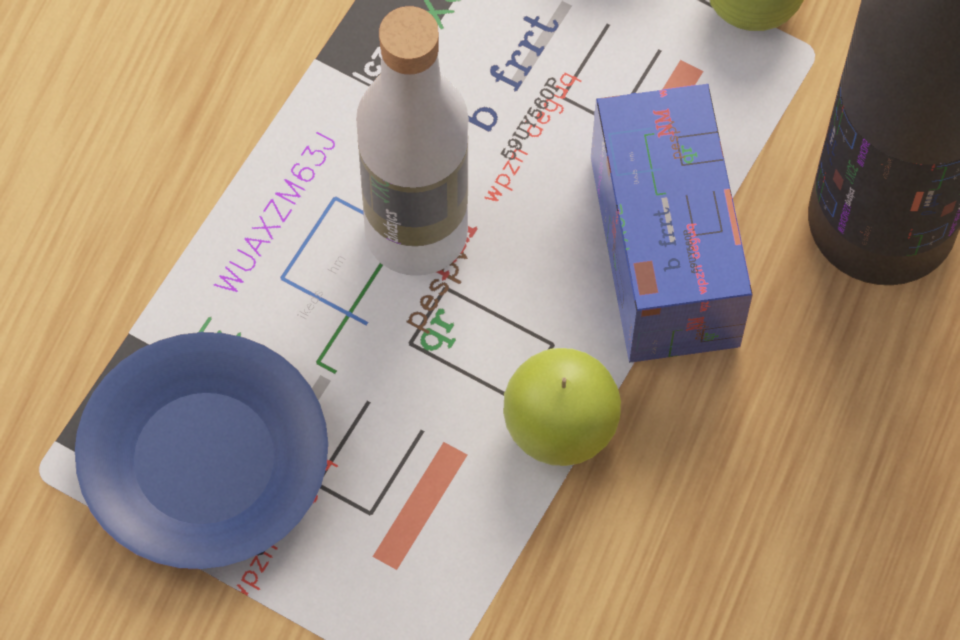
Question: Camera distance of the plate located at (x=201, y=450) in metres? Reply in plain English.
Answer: The depth is 1.55 metres.

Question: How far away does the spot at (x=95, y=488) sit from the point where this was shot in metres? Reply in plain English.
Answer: The depth is 1.53 metres.

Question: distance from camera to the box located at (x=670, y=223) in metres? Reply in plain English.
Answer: 1.53 metres, roughly.

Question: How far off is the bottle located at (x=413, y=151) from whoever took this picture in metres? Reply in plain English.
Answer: It's about 1.47 metres away.

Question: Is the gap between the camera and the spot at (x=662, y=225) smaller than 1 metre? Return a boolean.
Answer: false

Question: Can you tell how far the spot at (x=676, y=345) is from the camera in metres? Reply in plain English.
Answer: About 1.57 metres.

